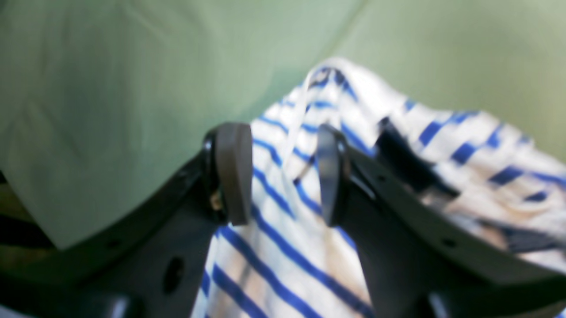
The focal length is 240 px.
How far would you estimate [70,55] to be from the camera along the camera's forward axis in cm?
25.5

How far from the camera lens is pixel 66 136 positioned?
23.0cm

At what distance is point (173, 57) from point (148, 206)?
0.210m

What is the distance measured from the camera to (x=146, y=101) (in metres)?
0.226

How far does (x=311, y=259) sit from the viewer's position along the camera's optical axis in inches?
6.16

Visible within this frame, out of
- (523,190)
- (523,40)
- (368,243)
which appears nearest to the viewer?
(368,243)

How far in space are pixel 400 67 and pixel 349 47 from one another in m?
0.047

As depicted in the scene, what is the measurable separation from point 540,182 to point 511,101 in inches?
2.76

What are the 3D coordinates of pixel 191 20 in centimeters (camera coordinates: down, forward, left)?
(-14.0, 24.3, 9.3)

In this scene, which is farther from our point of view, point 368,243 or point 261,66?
point 261,66

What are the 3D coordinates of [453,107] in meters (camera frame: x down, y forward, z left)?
(-0.039, 0.184, -0.129)

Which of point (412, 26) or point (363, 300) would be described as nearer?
point (363, 300)

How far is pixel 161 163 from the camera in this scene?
208 mm

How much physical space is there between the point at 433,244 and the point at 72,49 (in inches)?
14.03

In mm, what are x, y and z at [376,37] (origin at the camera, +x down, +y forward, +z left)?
(-106, 209, -80)

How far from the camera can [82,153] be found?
223 mm

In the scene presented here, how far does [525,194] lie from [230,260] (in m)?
0.188

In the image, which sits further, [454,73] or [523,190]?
[454,73]

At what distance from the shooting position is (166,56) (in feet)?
0.774

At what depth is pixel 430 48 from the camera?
0.653 ft

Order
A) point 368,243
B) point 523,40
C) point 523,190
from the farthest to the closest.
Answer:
point 523,40, point 523,190, point 368,243

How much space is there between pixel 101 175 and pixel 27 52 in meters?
0.192

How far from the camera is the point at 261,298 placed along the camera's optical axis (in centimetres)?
15.6
